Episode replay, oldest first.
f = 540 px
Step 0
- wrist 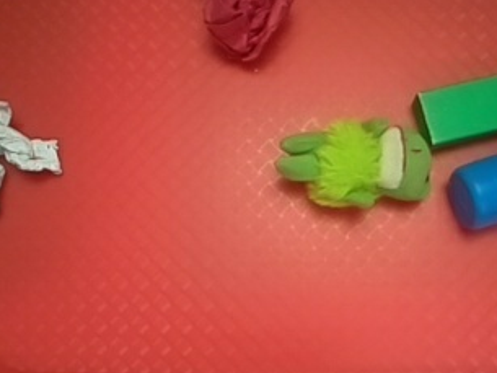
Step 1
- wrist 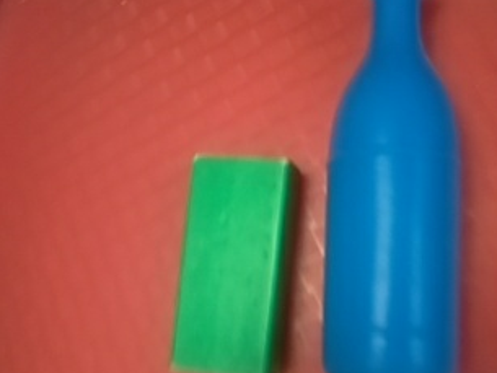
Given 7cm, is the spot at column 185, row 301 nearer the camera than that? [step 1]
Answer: no
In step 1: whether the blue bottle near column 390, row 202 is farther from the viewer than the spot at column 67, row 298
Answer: no
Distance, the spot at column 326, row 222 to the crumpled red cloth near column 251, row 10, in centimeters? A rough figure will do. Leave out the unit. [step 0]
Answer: 11
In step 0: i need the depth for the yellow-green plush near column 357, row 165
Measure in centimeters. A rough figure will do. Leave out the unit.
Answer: 26
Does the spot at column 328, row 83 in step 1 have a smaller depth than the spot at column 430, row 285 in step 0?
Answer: yes
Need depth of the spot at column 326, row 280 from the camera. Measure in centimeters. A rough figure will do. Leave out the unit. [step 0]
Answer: 27
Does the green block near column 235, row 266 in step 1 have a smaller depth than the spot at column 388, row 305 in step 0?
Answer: yes
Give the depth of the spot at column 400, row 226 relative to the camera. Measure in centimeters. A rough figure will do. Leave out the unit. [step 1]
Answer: 12
